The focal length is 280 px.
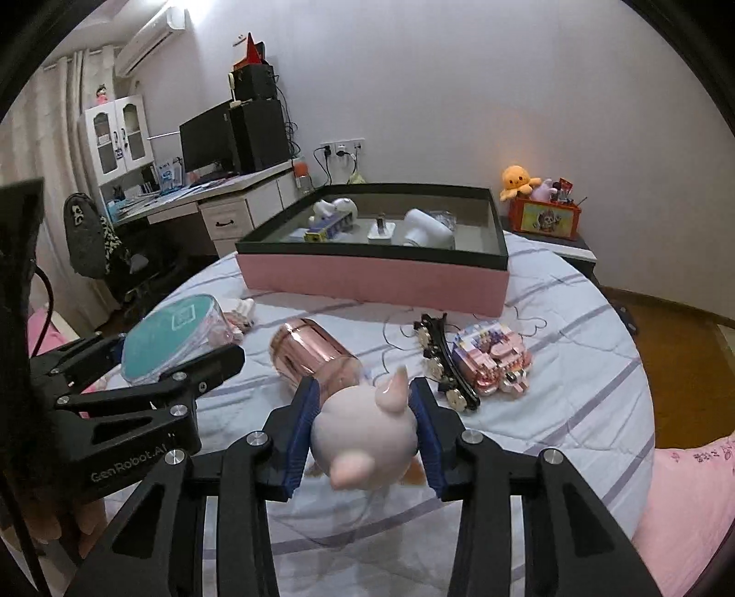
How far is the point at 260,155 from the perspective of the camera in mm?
1118

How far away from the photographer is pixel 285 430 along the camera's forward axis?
0.08 metres

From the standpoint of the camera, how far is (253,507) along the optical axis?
50 mm

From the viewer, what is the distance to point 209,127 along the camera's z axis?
47.25 inches

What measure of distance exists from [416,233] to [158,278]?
1.93 m

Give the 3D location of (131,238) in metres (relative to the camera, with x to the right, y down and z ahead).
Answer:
(-1.443, -0.482, 1.284)

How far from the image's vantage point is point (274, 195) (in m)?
1.21

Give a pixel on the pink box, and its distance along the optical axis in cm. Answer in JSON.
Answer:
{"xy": [376, 275], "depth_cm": 24.4}

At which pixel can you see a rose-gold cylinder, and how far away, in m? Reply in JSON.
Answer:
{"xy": [312, 357], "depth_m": 0.163}

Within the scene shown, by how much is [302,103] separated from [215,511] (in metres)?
1.61

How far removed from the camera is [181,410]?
0.268 ft

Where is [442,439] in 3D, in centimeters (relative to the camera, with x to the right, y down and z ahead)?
(2.4, 3.7, 7.6)

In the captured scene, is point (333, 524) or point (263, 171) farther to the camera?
point (263, 171)

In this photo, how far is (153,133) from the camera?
1452mm

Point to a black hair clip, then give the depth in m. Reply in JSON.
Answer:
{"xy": [447, 367], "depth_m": 0.178}

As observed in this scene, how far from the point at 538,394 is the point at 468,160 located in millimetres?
1304

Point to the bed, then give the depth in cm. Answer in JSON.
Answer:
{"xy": [574, 413], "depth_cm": 13.9}

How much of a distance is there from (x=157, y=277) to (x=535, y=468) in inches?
81.95

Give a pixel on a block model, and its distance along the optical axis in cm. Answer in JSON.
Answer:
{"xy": [492, 357], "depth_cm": 16.6}

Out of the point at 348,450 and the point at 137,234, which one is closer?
the point at 348,450

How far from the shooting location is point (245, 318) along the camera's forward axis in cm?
24.5
